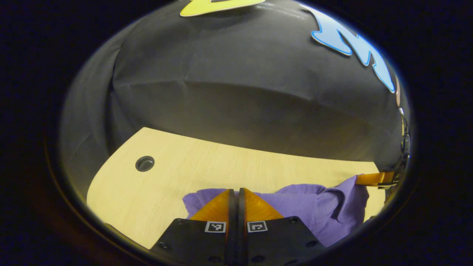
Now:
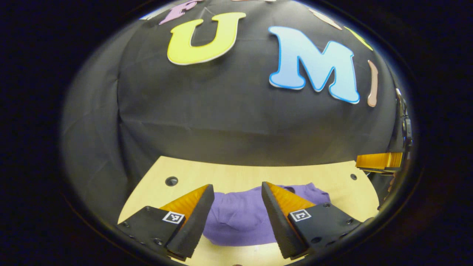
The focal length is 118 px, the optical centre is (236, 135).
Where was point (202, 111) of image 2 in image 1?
[210, 59]
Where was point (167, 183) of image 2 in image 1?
[138, 166]
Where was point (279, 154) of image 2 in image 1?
[312, 139]
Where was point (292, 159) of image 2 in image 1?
[323, 149]
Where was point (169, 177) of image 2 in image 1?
[143, 157]
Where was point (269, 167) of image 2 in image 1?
[292, 158]
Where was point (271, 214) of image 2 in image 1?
on the gripper
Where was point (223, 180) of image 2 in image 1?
[225, 171]
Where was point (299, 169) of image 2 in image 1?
[326, 165]
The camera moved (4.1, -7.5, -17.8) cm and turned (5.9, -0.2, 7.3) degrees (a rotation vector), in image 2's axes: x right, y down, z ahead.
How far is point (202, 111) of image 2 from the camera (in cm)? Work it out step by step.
Same point in image 1: (210, 59)
Lens distortion: too large to triangulate
Depth ~ 42.7 cm
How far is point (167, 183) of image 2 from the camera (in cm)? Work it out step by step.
Same point in image 1: (138, 166)
Lens distortion: too large to triangulate
Depth ~ 38.9 cm
